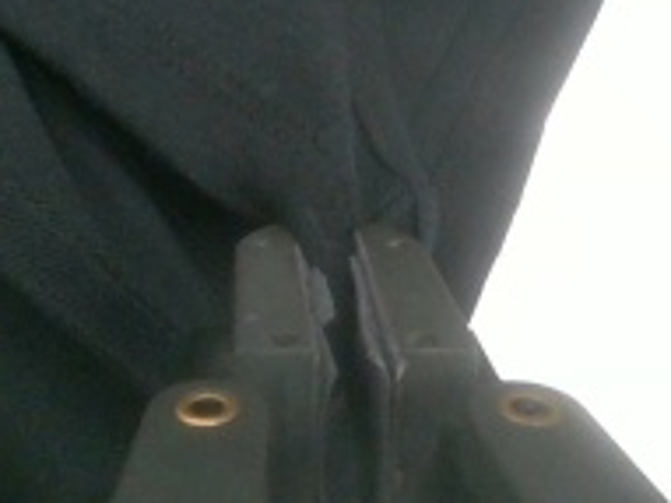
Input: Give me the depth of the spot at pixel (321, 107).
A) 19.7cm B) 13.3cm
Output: B
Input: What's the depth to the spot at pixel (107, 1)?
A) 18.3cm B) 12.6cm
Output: B
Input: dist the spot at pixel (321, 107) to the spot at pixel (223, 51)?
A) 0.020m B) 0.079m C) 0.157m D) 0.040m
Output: A
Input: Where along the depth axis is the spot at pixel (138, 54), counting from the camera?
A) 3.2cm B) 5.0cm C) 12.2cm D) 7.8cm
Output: C
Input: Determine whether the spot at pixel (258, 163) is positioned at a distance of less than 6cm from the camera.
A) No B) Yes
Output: A
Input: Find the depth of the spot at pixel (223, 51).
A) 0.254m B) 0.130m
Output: B
